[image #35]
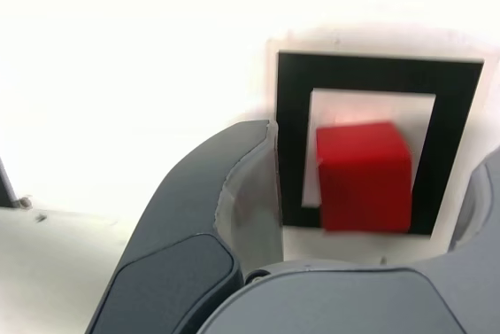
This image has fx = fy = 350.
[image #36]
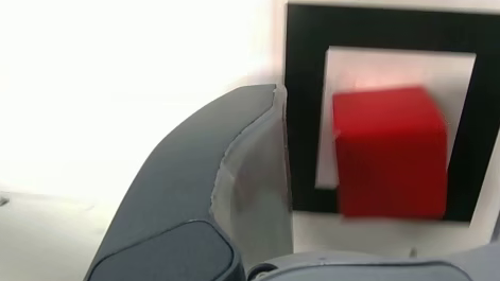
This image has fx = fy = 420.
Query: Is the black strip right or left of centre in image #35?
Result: right
